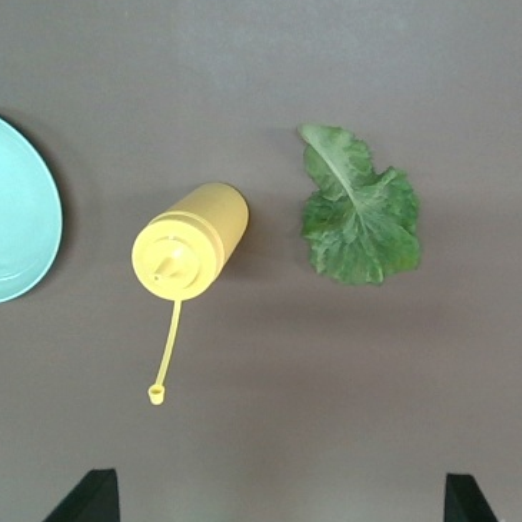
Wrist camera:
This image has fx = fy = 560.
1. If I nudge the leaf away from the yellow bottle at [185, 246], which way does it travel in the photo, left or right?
Right.
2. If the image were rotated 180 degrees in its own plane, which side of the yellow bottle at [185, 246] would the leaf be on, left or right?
Left.
